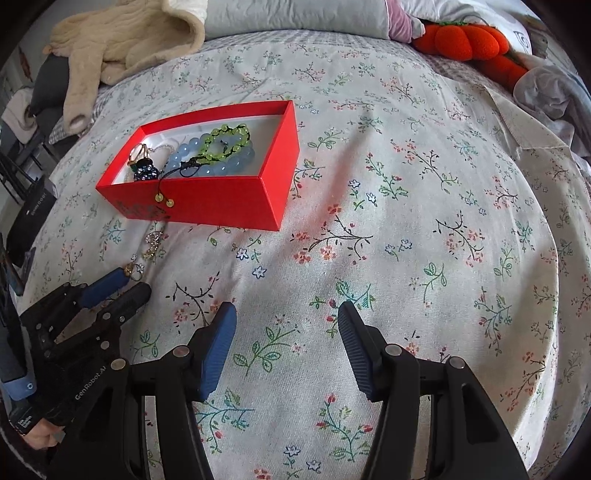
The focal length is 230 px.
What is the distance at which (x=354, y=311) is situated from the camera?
0.340ft

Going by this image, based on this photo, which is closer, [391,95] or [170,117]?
[170,117]

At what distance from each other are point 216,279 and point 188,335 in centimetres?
4.6

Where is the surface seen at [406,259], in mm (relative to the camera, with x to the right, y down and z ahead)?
(86, 7, 151)

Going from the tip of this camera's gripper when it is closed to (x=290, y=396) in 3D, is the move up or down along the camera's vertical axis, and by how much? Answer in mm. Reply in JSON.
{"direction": "down", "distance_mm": 51}

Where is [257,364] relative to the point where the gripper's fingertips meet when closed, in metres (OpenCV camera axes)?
(-0.020, 0.035, -0.003)

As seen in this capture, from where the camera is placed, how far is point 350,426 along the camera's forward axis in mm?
104

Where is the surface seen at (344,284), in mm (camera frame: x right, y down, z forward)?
(37, 24, 148)

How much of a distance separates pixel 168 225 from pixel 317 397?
0.186m

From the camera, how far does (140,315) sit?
146 mm

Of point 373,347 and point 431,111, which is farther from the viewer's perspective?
point 431,111

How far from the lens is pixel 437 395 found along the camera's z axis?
5.7 cm

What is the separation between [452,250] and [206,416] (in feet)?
0.706

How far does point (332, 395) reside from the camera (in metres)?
0.115

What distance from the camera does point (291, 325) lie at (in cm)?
14.0

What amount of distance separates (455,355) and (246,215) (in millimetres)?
181

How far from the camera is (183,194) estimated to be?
14.4cm

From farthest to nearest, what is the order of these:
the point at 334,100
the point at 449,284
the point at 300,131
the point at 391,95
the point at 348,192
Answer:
the point at 391,95 > the point at 334,100 > the point at 300,131 > the point at 348,192 > the point at 449,284

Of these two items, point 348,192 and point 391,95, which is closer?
point 348,192

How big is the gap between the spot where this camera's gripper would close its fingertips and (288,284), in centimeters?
2.7

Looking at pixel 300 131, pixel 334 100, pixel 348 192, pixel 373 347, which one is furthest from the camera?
pixel 334 100

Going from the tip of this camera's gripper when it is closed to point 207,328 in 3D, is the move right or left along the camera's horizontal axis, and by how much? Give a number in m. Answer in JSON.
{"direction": "left", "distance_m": 0.038}

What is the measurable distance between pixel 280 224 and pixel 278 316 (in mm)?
68

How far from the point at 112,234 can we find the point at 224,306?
0.187 meters

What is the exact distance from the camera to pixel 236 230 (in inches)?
6.93

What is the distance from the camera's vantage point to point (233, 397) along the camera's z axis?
116 mm

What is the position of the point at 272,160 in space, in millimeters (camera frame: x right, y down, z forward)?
(-10, -55, 133)
